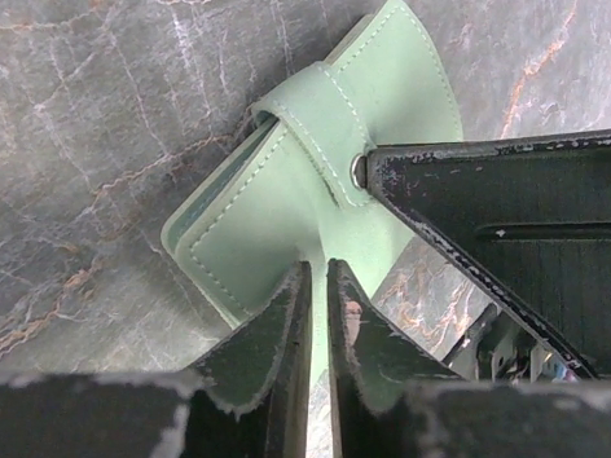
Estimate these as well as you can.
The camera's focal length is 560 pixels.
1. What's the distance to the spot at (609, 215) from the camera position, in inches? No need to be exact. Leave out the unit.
5
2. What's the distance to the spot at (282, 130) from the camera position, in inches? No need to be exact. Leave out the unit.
5
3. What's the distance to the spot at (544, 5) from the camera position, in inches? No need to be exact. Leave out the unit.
11
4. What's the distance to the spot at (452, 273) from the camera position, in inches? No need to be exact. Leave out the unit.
11
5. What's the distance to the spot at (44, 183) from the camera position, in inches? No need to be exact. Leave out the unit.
5
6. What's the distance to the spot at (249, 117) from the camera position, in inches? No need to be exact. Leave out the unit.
6
